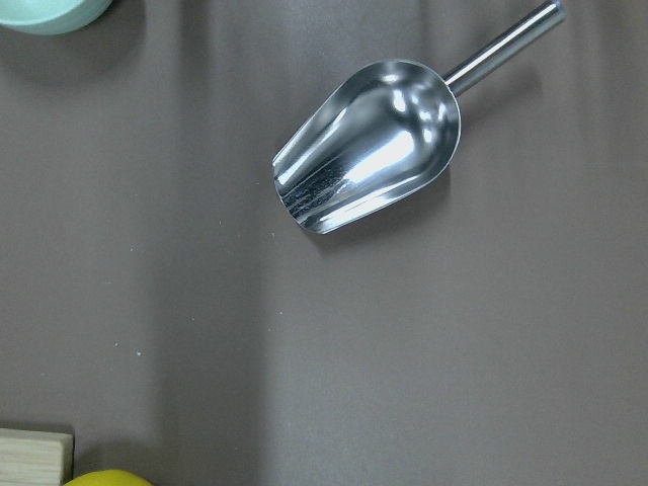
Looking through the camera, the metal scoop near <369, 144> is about 34.9 centimetres away.
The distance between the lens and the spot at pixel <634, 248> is 36.6 centimetres.
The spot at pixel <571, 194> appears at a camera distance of 36.9 centimetres.
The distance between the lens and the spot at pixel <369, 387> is 36.7 centimetres.
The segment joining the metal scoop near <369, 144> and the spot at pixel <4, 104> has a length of 30.3 centimetres.
